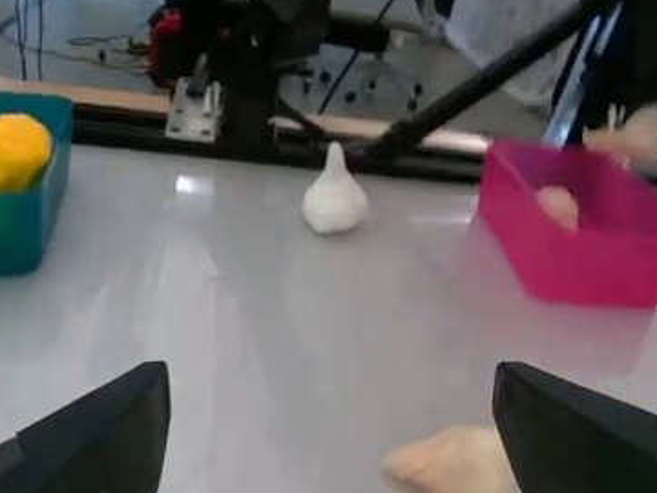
> Should the TCP slide left or right to align with the pink basket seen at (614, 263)?
(A) left
(B) right
B
> How far does the arm still need to advance before the fingertips are even with the pink basket?
(A) 27.2 inches
(B) 56.7 inches
(C) 13.1 inches
C
